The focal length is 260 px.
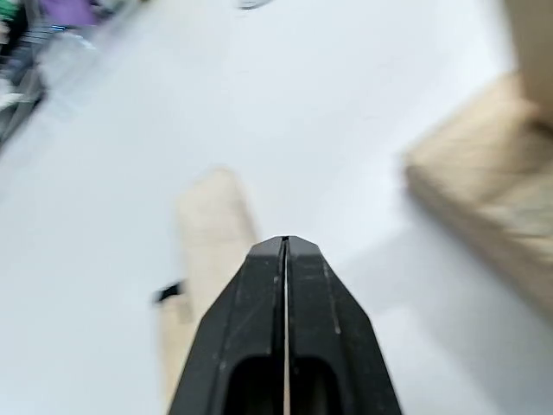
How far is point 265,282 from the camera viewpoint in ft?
0.222

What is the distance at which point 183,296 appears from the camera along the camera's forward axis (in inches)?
5.66

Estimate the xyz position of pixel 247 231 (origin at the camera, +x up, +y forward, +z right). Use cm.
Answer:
(-0.3, 14.4, -1.9)

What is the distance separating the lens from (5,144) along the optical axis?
0.467m

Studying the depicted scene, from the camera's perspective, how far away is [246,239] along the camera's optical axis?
14.2cm

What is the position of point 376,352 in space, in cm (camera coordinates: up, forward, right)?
(-2.7, 5.5, 2.0)

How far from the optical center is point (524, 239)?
0.084m

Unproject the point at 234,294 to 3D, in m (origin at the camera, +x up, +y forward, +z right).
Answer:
(-0.017, 0.065, -0.012)

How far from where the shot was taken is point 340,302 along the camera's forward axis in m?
0.063

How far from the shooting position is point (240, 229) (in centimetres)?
14.6

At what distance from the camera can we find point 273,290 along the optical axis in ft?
0.215

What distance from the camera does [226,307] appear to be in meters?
0.063
